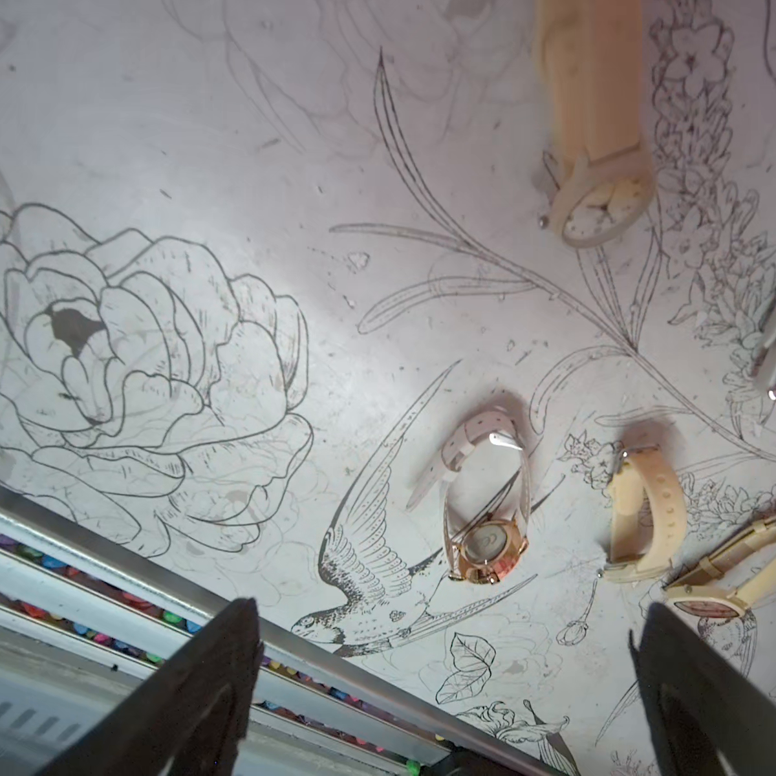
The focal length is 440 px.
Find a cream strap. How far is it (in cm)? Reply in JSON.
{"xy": [646, 478], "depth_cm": 17.8}
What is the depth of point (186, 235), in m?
0.136
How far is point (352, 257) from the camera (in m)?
0.146
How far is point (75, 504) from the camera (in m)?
0.173
